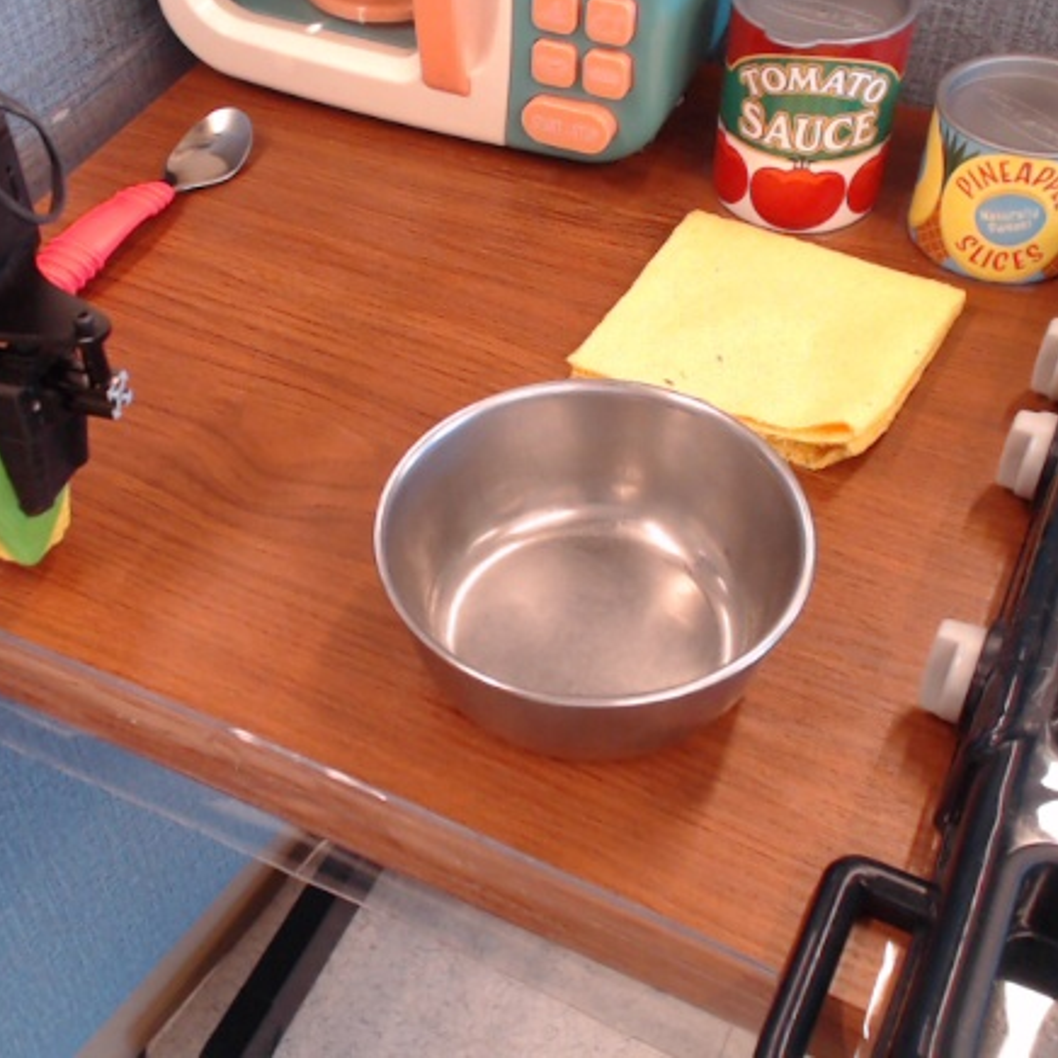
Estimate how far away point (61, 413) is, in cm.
40.0
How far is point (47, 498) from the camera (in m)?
0.412
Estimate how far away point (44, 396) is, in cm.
39.0
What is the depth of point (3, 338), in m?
0.378
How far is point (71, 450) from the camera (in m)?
0.425
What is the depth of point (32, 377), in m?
0.385
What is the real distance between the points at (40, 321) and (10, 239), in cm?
3.1
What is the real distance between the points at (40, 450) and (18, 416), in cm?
1.2
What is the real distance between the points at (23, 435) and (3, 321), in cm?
3.2
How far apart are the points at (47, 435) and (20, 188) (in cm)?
6.7
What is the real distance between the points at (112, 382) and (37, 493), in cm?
4.5
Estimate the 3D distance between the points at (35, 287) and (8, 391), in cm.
2.9
